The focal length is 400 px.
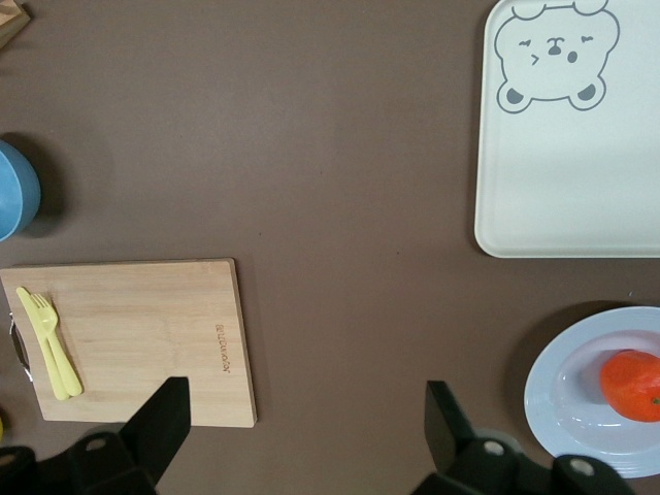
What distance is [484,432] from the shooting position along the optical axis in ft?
1.701

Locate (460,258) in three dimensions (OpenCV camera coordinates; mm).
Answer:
(148, 7, 465)

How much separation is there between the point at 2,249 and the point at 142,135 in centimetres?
27.0

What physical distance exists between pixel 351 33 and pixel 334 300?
30.2 centimetres

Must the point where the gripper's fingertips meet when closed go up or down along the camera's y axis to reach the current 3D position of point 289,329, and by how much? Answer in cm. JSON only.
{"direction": "down", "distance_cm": 3.8}

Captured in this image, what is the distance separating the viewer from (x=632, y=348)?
452 millimetres

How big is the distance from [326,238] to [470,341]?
21.7 centimetres

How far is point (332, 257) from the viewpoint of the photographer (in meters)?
0.484

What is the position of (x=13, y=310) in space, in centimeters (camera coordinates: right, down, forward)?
(-44.3, 8.2, 55.0)

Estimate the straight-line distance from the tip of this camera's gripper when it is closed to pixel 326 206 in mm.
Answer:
326

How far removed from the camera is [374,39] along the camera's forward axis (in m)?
0.418

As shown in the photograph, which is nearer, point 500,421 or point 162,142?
point 162,142

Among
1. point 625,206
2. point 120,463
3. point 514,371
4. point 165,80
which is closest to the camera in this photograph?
point 120,463

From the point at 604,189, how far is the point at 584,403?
25.7 cm

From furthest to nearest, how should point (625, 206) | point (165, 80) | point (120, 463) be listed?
point (165, 80) > point (625, 206) > point (120, 463)

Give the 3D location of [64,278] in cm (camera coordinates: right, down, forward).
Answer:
(-35.7, 3.6, 52.6)

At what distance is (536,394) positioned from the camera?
0.463m

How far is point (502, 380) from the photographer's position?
0.497 meters

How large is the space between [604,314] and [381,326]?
0.808 ft

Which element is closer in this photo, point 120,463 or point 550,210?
point 120,463

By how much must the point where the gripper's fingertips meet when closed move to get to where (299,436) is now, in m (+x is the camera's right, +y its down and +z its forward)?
(-0.037, 0.196, 0.392)

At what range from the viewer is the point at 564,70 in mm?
401

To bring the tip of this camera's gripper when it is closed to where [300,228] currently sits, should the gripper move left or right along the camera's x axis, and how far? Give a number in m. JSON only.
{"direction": "left", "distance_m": 0.029}

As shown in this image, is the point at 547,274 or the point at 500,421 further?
the point at 500,421

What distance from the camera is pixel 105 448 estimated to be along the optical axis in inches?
4.01

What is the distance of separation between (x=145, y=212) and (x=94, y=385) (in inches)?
10.61

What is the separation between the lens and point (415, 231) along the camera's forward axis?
46.3 cm
